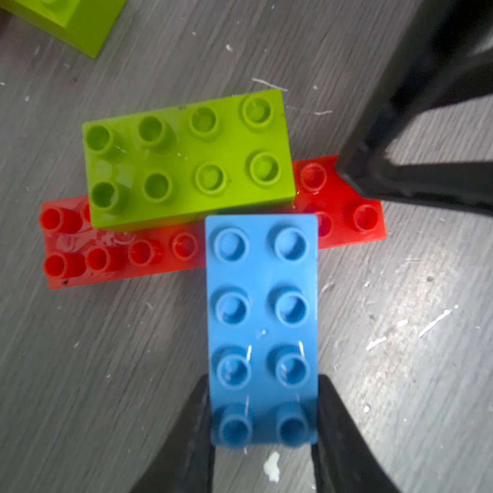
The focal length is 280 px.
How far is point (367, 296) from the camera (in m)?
0.117
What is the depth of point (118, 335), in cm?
12.0
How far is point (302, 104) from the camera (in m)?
0.122
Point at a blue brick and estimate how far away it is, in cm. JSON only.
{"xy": [261, 250], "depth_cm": 7.8}
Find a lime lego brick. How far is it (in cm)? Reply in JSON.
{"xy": [176, 165], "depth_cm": 8.2}
